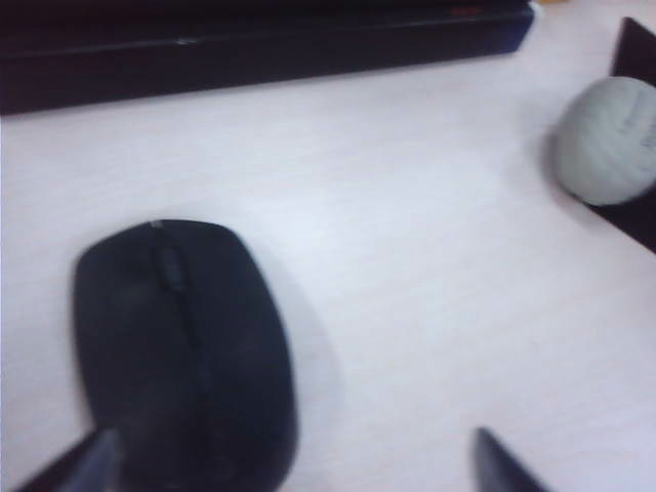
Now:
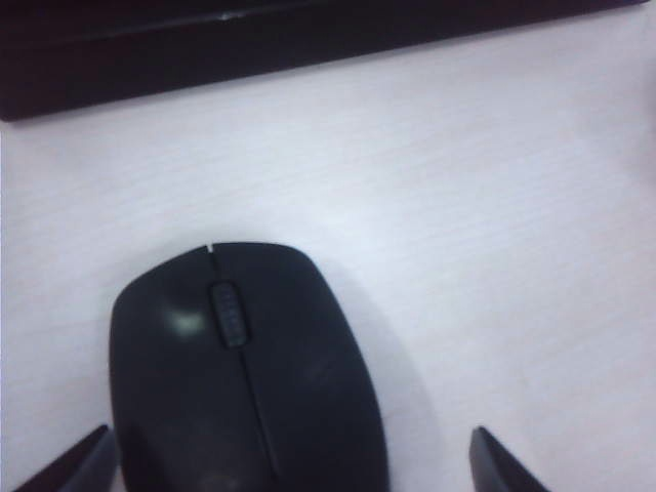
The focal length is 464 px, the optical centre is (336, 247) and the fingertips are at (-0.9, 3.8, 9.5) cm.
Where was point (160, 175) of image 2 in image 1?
[124, 165]
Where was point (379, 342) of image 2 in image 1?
[293, 303]
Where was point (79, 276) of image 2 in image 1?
[56, 240]
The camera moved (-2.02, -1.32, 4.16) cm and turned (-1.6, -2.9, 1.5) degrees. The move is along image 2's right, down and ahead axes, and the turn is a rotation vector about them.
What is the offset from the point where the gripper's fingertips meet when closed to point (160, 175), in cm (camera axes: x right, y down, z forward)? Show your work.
In image 1: (124, 165)
Lens distortion: small
Corrected for the turn = (124, 165) rotated by (1.6, 2.9, -1.5) degrees = (149, 159)
Disparity in y = 159 - 175 = -16 px
Pixels from centre = 159 - 247 = -88 px
Depth = (focal length * move down - pixels from centre * move ahead) / disparity = (464 * (-1.32) - (-88) * 4.16) / (-16) = (-612.48 - (-366.08)) / (-16) = -246.4 / (-16) = 15.4 cm
Right of the camera = (x - centre x) * depth / focal length = (160 - 336) * 15.4 / 464 = -5.8 cm
Down from the camera = (y - centre y) * depth / focal length = (175 - 247) * 15.4 / 464 = -2.4 cm
Offset = (right, down, depth) - fingertips = (-5.8, -2.4, 15.4) - (-0.9, 3.8, 9.5) = (-4.9, -6.2, 5.9) cm
Would closing now pinch that exact spot? no
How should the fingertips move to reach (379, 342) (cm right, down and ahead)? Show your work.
In image 1: (293, 303)
Lens distortion: small
Corrected for the turn = (293, 303) rotated by (1.6, 2.9, -1.5) degrees = (318, 291)
Disparity in x = 318 - 379 = -61 px
Pixels from centre = 318 - 336 = -18 px
Depth = (focal length * move right - pixels from centre * move ahead) / disparity = (464 * (-2.02) - (-18) * 4.16) / (-61) = (-937.28 - (-74.88)) / (-61) = -862.4 / (-61) = 14.1 cm
Right of the camera = (x - centre x) * depth / focal length = (379 - 336) * 14.1 / 464 = 1.3 cm
Down from the camera = (y - centre y) * depth / focal length = (342 - 247) * 14.1 / 464 = 2.9 cm
Offset = (right, down, depth) - fingertips = (1.3, 2.9, 14.1) - (-0.9, 3.8, 9.5) = (2.2, -0.9, 4.6) cm
Would closing now pinch that exact spot? no
